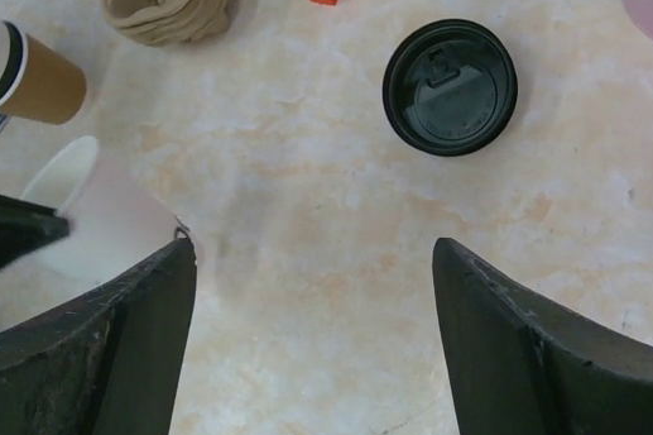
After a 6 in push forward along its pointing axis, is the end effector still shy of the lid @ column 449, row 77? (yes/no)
yes
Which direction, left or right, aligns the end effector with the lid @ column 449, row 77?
right
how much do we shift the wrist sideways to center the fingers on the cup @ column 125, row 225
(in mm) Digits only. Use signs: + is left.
124
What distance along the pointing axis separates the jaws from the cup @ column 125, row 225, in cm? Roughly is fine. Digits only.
12
